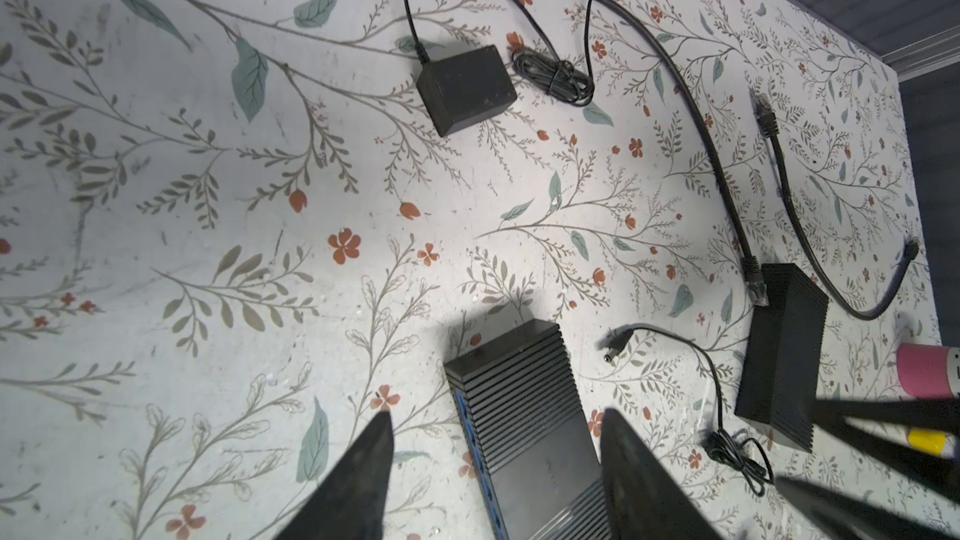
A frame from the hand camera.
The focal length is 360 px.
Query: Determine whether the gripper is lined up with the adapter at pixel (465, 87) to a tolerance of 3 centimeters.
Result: No
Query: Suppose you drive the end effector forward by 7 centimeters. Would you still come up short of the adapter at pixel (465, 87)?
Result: Yes
